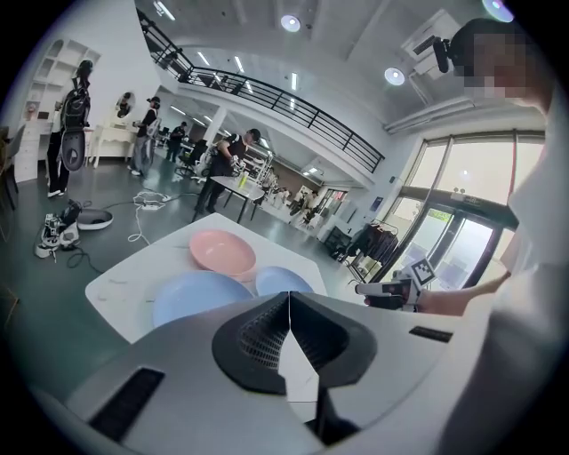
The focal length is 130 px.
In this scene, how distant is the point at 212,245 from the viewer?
49.1 cm

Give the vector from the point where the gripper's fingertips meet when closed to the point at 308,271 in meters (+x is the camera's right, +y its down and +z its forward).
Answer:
(0.117, 0.192, 0.600)

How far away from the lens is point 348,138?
3689 mm

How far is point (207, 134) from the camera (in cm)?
343.4

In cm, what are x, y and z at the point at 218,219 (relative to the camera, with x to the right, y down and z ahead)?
(-37.6, -4.3, 70.0)

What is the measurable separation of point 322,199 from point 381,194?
2.47 metres

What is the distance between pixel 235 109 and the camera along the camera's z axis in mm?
3254

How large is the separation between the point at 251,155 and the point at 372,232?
415.4cm

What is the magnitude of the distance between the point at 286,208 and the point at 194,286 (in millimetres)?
5063

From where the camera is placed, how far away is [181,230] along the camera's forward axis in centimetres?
45.6

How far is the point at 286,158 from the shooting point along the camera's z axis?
5.48 m

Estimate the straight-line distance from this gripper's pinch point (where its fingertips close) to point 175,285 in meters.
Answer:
0.32

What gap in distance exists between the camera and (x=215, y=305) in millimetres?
290

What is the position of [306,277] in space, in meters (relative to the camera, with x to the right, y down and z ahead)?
(0.100, 0.253, 0.639)

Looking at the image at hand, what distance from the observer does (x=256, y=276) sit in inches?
18.30

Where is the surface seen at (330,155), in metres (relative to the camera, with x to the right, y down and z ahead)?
(1.328, -2.135, 3.673)

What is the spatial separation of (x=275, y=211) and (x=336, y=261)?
276.0 centimetres

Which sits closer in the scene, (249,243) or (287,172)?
(249,243)

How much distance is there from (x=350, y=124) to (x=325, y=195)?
286.9 cm

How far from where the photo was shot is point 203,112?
3.86 m

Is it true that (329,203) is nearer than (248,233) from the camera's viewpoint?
No

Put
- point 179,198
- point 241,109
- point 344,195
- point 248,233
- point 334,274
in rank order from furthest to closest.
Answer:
point 344,195, point 241,109, point 334,274, point 179,198, point 248,233

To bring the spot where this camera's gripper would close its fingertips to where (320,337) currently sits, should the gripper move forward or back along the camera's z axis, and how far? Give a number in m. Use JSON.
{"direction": "back", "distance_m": 0.039}

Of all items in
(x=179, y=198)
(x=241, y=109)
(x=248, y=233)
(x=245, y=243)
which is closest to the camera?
(x=245, y=243)

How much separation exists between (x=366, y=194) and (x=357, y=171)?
784mm

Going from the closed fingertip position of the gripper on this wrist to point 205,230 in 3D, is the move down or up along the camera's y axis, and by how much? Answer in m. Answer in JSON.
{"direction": "up", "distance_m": 0.038}
